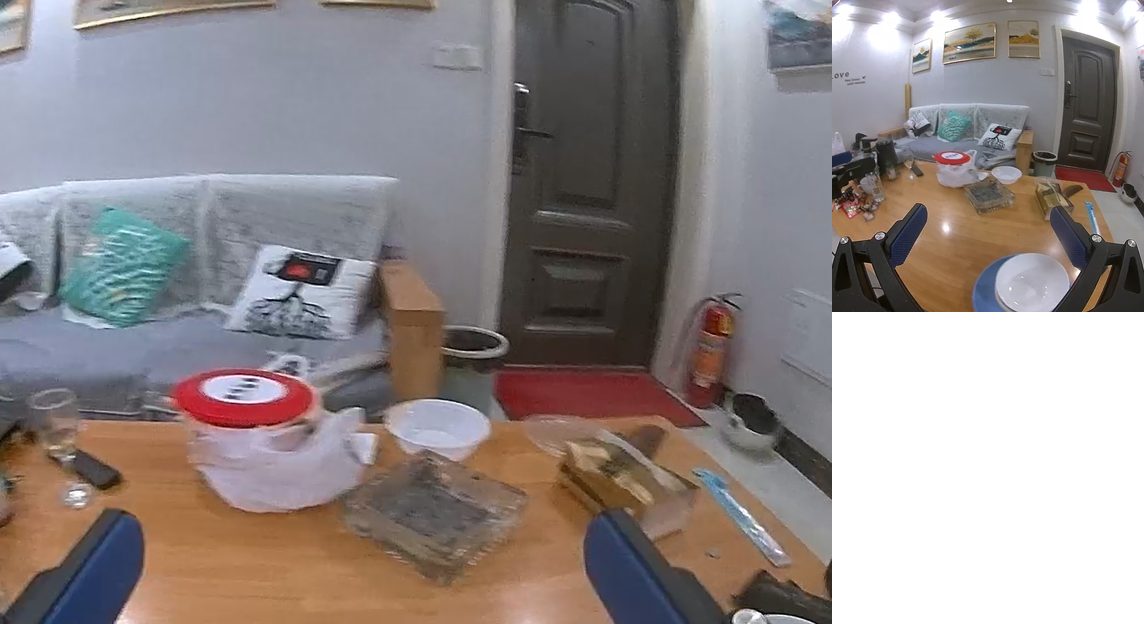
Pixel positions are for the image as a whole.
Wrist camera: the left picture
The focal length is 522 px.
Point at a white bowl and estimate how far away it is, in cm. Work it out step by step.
Pixel: (436, 427)
Endpoints: (384, 418), (488, 438)
Size in the image = sqrt((488 - 384)^2 + (438 - 418)^2) = 106 px
Real size: about 14.8 cm
Depth = focal length * real size / size in the image = 522 * 14.8 / 106 = 72.9 cm
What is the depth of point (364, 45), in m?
1.624
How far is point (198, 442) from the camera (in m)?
0.566
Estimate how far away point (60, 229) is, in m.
1.654
